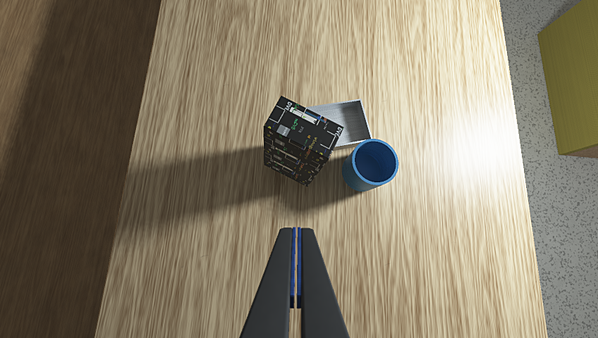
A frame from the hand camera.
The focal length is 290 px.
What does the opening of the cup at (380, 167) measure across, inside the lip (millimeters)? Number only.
59
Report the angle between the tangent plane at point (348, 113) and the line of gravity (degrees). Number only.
90
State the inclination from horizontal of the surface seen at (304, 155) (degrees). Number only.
90
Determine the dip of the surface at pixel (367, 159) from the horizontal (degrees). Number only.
1
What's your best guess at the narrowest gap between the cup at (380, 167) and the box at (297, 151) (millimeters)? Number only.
37
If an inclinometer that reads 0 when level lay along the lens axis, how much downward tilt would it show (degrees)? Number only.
75
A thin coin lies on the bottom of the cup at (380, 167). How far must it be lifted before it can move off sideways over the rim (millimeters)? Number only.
54
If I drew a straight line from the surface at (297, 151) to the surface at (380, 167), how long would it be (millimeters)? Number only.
191
